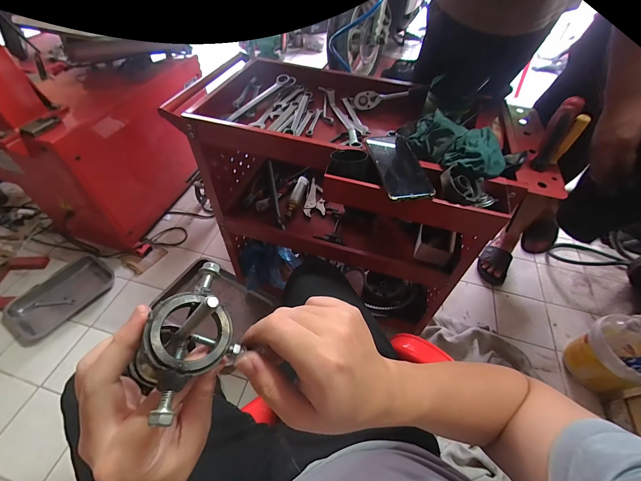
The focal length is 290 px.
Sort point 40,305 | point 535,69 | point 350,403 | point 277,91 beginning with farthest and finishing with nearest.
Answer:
1. point 535,69
2. point 40,305
3. point 277,91
4. point 350,403

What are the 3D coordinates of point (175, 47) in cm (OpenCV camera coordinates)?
(-54.9, -72.8, 109.9)

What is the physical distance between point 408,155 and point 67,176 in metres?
1.16

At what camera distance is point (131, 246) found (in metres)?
1.15

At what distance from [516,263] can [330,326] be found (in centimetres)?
120.3

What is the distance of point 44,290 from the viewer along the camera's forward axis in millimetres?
1045

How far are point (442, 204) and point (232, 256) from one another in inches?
26.30

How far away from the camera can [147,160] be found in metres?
1.12

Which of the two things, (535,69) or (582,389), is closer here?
(582,389)

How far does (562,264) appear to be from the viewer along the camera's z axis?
3.808ft

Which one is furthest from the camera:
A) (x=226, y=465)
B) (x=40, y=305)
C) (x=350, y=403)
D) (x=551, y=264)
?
(x=551, y=264)

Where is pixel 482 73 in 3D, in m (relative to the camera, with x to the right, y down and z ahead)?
(0.321, -0.331, 0.576)

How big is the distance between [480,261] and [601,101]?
0.75 meters

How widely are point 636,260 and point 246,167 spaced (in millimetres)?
1424

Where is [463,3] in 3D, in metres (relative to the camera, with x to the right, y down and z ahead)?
(0.271, -0.449, 0.551)

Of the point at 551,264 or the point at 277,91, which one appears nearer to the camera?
the point at 277,91

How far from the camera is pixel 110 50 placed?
3.373 ft

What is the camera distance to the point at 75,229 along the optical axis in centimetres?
113.0

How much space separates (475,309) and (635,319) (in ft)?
1.31

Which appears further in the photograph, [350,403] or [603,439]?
[603,439]

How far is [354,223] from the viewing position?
0.89 m

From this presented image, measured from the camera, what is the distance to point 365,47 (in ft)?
3.94

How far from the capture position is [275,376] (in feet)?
0.61
